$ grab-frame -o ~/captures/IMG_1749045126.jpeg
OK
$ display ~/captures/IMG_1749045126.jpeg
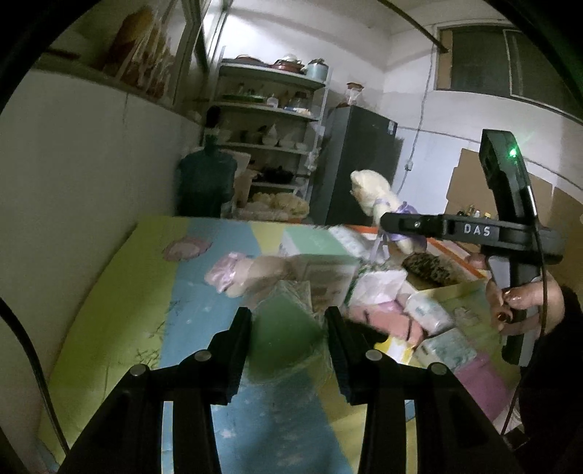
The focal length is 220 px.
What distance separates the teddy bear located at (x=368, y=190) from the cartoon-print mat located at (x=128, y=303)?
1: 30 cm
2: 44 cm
1
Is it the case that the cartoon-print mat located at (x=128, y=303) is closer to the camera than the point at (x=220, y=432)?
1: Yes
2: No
2
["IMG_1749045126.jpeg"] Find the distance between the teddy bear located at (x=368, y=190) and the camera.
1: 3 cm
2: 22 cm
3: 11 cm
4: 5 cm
2
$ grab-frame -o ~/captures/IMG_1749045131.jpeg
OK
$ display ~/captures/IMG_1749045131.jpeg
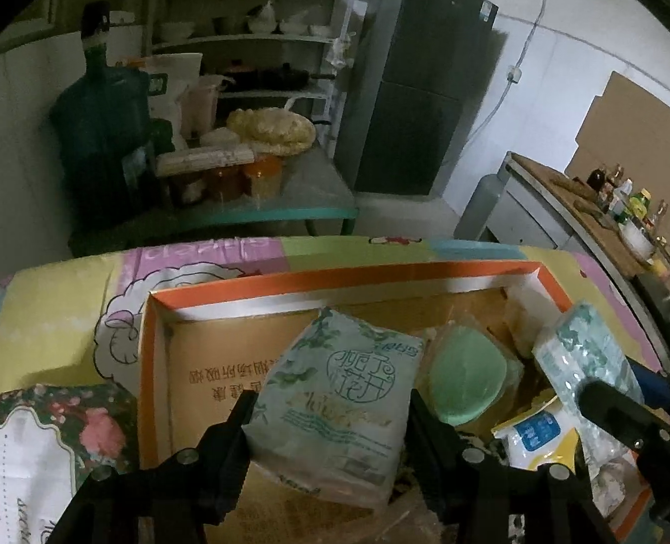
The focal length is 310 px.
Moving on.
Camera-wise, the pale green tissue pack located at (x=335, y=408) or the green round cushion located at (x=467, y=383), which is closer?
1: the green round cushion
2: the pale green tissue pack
2
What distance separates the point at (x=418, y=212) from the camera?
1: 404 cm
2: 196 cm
2
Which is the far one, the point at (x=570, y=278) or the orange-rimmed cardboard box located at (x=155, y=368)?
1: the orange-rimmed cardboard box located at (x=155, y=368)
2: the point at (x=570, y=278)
2
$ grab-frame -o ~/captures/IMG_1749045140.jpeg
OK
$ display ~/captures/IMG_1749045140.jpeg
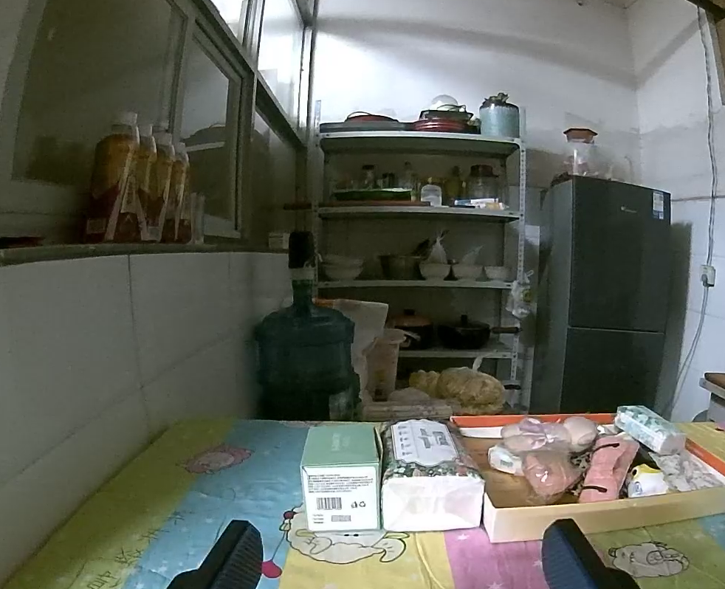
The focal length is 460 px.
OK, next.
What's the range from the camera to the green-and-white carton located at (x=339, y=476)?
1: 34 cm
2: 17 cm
1
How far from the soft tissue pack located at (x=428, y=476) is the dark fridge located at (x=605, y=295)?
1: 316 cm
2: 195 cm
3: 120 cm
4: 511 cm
2
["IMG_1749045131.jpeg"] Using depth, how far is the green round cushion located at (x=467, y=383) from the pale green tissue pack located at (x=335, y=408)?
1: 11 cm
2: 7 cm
2
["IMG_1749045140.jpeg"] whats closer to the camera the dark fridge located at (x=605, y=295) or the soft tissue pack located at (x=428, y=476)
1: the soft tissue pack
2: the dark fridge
1
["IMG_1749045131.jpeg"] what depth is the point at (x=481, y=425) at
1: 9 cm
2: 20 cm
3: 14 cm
3
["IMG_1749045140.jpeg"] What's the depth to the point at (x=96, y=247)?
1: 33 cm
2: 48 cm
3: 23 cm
2
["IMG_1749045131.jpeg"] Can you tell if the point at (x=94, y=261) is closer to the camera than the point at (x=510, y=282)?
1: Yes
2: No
1
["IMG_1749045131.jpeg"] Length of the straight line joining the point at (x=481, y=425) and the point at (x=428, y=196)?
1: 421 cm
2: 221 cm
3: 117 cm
2
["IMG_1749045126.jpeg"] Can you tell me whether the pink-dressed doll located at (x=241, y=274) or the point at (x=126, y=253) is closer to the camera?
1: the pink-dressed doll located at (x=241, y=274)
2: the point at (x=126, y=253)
1
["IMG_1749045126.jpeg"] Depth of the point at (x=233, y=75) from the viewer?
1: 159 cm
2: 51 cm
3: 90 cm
1
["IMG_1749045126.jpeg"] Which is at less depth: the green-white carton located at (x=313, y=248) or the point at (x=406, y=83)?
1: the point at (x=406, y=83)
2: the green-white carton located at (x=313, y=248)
2
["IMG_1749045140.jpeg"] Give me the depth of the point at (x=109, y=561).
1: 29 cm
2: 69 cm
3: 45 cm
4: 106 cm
1
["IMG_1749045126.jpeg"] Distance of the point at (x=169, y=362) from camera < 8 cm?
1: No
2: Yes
1
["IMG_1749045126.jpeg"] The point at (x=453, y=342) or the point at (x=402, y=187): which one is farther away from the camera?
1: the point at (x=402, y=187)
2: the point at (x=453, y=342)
1
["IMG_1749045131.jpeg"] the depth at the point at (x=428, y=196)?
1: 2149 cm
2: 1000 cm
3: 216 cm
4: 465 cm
3
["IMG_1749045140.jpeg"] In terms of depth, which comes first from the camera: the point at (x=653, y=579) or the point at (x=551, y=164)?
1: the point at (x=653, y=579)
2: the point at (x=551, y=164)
1
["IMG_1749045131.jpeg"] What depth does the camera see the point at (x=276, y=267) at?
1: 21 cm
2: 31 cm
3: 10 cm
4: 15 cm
1
